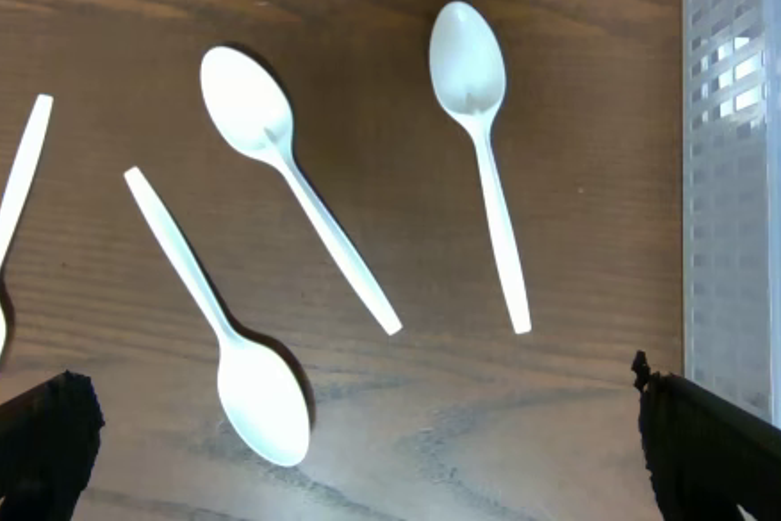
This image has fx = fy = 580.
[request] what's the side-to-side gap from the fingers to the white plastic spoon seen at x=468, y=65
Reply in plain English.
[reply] Taken left-right from the claw, the white plastic spoon seen at x=468, y=65 is located 5.3 centimetres to the right.
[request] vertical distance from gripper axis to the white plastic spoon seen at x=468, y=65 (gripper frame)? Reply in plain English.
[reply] Viewed through the wrist-mounted camera, the white plastic spoon seen at x=468, y=65 is displaced vertically from the gripper's boresight by 0.5 centimetres up.
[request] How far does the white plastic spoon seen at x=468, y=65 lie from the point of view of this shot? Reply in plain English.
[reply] The distance between the camera and the white plastic spoon seen at x=468, y=65 comes out to 29.4 centimetres.
